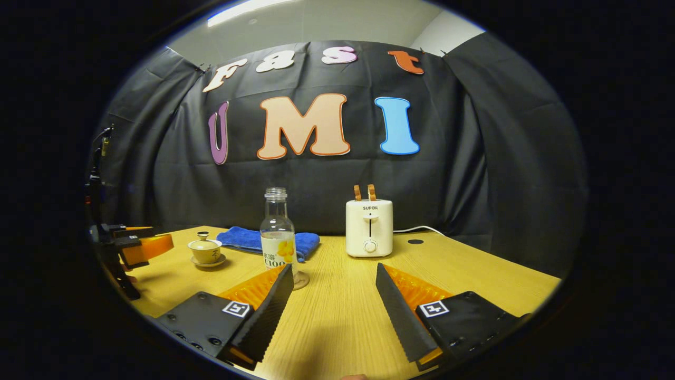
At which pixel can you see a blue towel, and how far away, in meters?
[248, 238], 0.484 meters

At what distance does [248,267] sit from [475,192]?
91.0 centimetres

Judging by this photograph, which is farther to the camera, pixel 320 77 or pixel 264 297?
pixel 320 77

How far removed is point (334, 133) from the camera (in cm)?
64.7

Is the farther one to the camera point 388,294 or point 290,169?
point 290,169

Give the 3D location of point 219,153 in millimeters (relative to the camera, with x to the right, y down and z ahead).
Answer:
(-570, -220, 646)

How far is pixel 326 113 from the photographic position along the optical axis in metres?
0.639

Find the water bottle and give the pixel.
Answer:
(278, 232)

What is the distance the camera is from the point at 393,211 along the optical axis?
66.5 centimetres

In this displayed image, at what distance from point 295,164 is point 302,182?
0.089m

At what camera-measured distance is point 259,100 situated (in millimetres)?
640

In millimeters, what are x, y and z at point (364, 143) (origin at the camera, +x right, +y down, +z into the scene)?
(105, -232, 652)

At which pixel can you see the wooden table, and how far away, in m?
[337,316], 0.191 m

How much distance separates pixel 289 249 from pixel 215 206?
2.144ft

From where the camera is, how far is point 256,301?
76 millimetres

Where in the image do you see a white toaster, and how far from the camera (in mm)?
[369,227], 431 mm

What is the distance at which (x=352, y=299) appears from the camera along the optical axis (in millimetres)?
242

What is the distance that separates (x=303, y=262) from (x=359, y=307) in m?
0.241

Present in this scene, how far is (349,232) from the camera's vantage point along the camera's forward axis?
1.492 feet

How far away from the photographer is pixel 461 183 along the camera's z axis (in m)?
0.599

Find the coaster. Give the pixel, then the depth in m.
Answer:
[300, 281], 0.305 m
